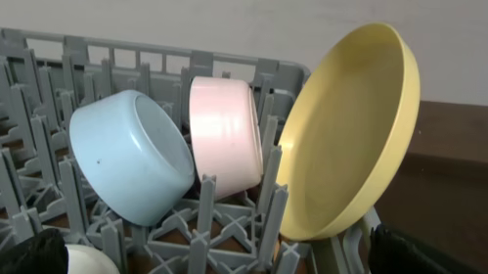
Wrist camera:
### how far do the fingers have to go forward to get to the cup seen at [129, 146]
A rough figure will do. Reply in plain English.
The fingertips would come level with the cup seen at [129, 146] after a forward move of 0.13 m.

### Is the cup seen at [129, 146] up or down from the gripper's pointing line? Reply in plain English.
To aim directly at the cup seen at [129, 146], the end effector must shift, in its own frame, down.

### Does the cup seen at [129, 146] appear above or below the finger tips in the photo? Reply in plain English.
In the photo, the cup seen at [129, 146] is above the finger tips.

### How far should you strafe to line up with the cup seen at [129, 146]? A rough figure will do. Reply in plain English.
Measured sideways from the fingers, the position of the cup seen at [129, 146] is 0.06 m left.

